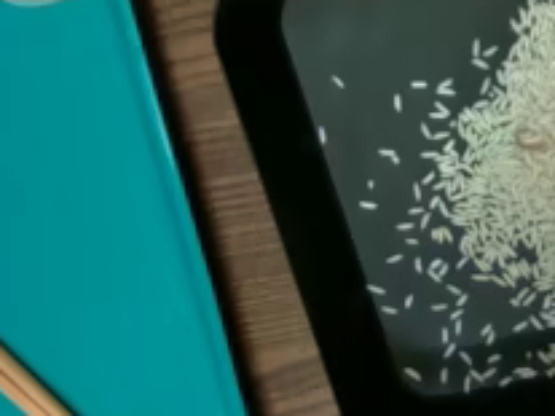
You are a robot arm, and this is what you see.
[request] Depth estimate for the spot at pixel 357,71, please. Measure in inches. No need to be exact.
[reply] The spot at pixel 357,71 sits about 12 inches away.
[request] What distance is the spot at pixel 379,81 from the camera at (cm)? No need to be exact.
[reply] 31 centimeters from the camera.
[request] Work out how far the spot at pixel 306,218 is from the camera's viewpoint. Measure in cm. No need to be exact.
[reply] Estimated at 32 centimeters.
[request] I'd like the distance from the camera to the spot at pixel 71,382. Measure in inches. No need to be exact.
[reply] The camera is 16 inches from the spot at pixel 71,382.
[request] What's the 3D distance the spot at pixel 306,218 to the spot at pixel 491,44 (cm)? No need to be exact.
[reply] Just about 9 centimeters.
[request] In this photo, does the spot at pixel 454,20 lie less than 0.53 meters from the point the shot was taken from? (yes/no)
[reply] Yes.
